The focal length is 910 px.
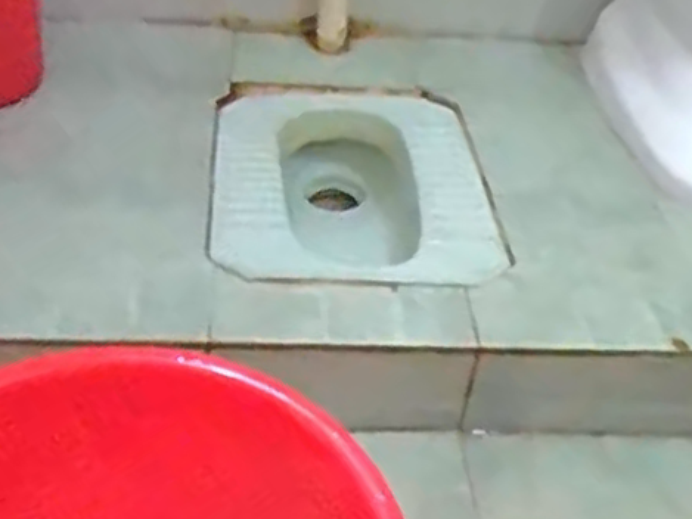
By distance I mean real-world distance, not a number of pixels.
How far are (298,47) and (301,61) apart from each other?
0.069ft

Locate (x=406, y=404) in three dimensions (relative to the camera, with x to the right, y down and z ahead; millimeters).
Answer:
(68, 163, 1022)

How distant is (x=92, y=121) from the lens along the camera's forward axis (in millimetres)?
1292

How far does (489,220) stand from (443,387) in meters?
0.260

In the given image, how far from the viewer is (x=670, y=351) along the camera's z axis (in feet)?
3.305

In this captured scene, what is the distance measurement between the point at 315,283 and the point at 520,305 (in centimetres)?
23.5

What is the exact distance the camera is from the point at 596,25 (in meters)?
1.442

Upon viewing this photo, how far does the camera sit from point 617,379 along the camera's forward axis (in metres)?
1.021

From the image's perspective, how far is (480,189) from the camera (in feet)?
3.928

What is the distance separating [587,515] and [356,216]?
574 millimetres

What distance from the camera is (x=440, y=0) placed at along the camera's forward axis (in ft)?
4.609

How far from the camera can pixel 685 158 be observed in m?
1.369

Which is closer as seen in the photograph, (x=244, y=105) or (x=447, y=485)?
(x=447, y=485)

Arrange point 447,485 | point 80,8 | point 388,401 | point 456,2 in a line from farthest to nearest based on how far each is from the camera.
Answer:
1. point 456,2
2. point 80,8
3. point 388,401
4. point 447,485

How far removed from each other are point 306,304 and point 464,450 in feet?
0.776

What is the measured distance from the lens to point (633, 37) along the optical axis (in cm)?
138.4

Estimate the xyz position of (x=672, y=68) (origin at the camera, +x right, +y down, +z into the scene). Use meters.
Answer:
(0.483, -0.283, 1.357)

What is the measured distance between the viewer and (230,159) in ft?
3.966

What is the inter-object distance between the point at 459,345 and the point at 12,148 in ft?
2.193

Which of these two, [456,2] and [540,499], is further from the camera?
[456,2]

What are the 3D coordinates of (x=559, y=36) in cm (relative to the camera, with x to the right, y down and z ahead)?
(34.5, -36.1, 147.7)

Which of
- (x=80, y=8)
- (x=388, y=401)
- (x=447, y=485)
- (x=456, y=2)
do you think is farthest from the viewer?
(x=456, y=2)
